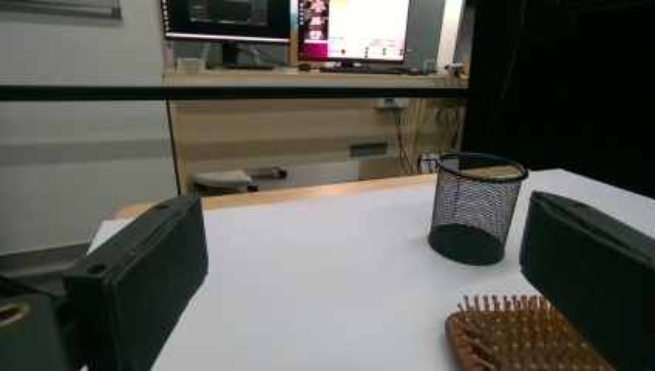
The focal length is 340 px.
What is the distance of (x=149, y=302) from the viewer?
0.07 meters

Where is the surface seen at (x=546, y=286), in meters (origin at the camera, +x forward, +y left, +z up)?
(0.085, -0.055, -0.026)

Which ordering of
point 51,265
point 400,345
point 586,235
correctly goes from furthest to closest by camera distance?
point 51,265
point 400,345
point 586,235

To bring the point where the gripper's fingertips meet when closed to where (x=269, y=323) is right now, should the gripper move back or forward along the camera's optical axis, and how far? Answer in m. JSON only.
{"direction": "forward", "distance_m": 0.152}

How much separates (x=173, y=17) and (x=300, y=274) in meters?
1.64

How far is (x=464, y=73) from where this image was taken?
1.81 meters

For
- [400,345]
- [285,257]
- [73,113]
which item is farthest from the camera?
[73,113]

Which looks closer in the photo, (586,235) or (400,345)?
(586,235)

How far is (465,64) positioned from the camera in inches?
70.82

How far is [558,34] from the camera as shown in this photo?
1356 millimetres

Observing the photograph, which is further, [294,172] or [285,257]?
[294,172]

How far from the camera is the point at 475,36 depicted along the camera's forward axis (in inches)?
55.34

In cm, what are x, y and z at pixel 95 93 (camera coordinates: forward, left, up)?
(95.2, 66.9, 26.4)

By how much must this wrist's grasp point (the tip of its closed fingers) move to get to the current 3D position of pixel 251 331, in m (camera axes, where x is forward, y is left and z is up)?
(0.143, 0.069, -0.105)

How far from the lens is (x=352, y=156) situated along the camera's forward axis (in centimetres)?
172.2

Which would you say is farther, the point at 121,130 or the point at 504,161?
the point at 121,130

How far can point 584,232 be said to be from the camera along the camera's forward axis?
73 mm

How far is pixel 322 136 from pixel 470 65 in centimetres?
72.9

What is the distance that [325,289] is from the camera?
30.7cm

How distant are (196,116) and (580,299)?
1467 mm

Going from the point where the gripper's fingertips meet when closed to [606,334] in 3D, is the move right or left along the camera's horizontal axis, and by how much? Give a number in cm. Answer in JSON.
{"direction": "right", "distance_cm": 4.8}

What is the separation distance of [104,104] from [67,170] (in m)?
0.29

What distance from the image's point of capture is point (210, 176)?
2.02 metres

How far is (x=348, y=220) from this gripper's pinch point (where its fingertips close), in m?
0.33

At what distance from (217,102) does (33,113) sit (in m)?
0.61

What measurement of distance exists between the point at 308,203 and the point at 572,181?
50.1cm

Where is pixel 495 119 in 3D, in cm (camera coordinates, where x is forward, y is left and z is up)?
(146.1, -72.9, 28.8)
